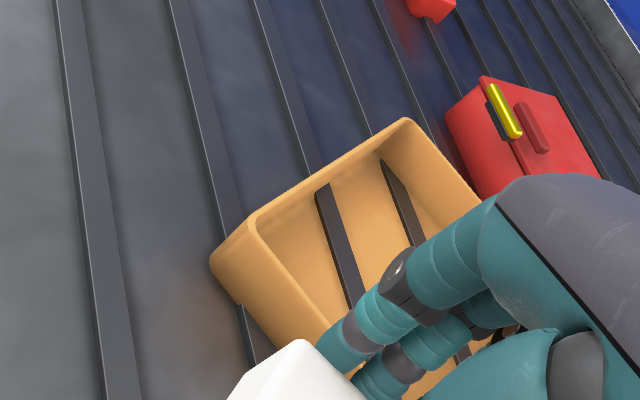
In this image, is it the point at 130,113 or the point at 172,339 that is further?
the point at 130,113

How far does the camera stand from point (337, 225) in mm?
413

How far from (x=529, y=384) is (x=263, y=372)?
113mm

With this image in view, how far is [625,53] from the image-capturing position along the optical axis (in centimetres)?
99.7

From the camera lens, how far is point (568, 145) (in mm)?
581

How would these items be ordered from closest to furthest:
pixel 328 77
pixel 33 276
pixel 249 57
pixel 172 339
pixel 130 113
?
1. pixel 33 276
2. pixel 172 339
3. pixel 130 113
4. pixel 249 57
5. pixel 328 77

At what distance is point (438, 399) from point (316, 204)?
1.089ft

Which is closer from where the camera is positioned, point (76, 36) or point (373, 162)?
point (76, 36)

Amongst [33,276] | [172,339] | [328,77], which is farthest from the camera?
[328,77]

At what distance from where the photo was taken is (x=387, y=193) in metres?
0.472

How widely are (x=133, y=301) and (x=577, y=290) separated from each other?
0.855 ft

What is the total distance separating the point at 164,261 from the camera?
331mm

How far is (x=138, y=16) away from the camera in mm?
420

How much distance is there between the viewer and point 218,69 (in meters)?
0.439

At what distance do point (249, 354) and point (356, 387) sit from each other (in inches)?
5.99

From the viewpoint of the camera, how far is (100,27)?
1.291 feet

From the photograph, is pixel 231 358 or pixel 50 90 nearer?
pixel 231 358

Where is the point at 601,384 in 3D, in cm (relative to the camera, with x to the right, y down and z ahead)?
(3.4, 2.2, 7.4)

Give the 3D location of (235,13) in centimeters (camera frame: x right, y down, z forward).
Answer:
(-6.7, -14.8, 48.6)

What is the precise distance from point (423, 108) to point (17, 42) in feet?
1.127

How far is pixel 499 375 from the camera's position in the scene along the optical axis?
0.081 meters

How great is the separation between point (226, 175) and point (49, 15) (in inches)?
5.71

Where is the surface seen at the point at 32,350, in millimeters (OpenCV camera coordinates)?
(-126, 66, 269)
